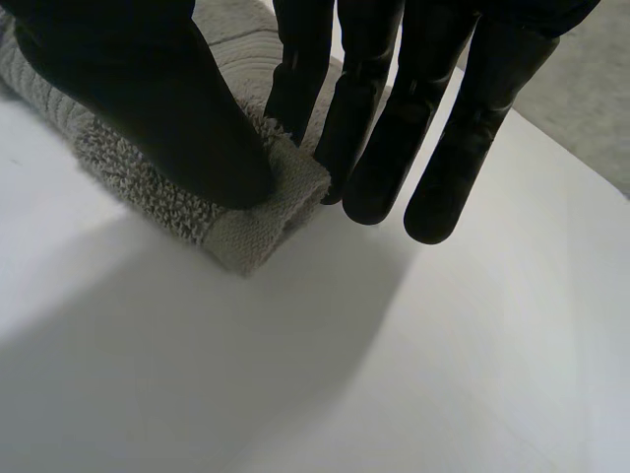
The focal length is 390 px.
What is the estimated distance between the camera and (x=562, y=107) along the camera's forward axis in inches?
21.33

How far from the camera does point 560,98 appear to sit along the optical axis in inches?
21.17

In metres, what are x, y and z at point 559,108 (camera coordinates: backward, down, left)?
(-0.544, -0.176, -0.351)

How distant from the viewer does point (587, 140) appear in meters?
0.545

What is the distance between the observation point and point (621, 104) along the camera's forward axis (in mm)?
510

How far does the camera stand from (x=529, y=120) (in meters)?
0.567

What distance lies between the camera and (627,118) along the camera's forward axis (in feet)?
1.683

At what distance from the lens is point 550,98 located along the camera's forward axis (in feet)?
1.782

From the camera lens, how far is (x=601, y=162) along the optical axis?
54.7 cm

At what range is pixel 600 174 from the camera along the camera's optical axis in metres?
0.550

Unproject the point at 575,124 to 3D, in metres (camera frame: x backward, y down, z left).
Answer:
(-0.543, -0.153, -0.373)
